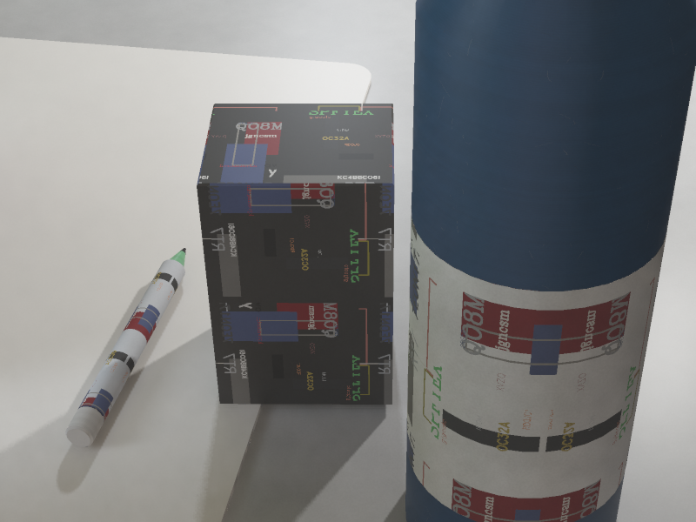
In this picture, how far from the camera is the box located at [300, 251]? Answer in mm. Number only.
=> 523
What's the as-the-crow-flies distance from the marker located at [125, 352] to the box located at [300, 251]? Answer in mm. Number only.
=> 118
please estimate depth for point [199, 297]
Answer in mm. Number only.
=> 641
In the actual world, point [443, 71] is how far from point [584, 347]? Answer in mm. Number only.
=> 108
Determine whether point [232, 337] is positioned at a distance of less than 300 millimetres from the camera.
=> no
